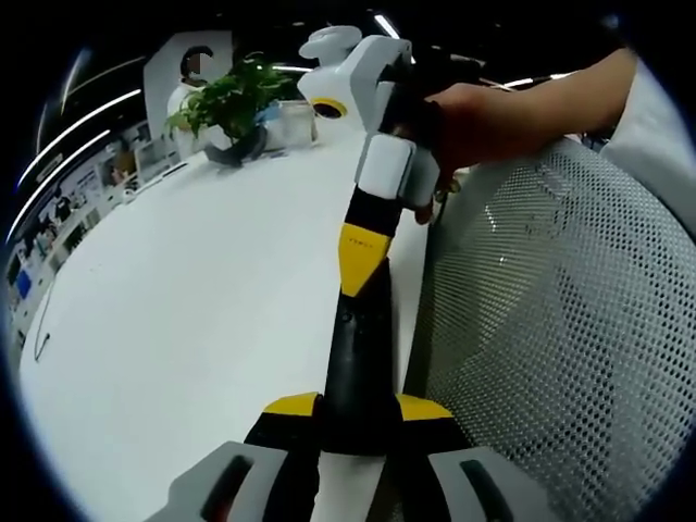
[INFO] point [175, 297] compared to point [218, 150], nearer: point [175, 297]
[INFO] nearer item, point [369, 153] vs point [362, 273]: point [369, 153]
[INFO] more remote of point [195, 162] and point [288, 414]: point [195, 162]
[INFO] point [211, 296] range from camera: 18.2 centimetres
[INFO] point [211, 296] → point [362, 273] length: 15.0 centimetres
